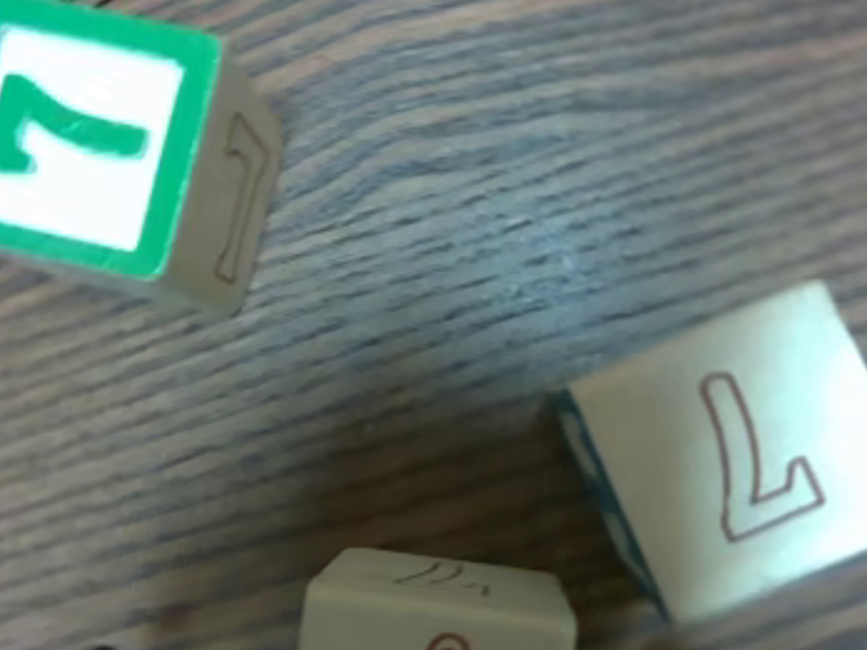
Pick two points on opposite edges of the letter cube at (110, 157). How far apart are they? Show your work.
Actual size: about 3.0 cm
Endpoints: (79, 275), (146, 22)
Size in pixels = sqrt((146 - 79)^2 + (275 - 22)^2) = 262 px
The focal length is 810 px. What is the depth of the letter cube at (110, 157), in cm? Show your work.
Distance from the camera = focal length * actual size / size in pixels = 810 * 3.0 / 262 = 9.3 cm
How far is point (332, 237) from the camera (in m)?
0.119
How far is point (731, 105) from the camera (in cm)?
11.7
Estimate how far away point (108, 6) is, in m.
0.122
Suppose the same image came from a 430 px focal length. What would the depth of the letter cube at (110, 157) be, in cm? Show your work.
Distance from the camera = focal length * actual size / size in pixels = 430 * 3.0 / 262 = 4.9 cm
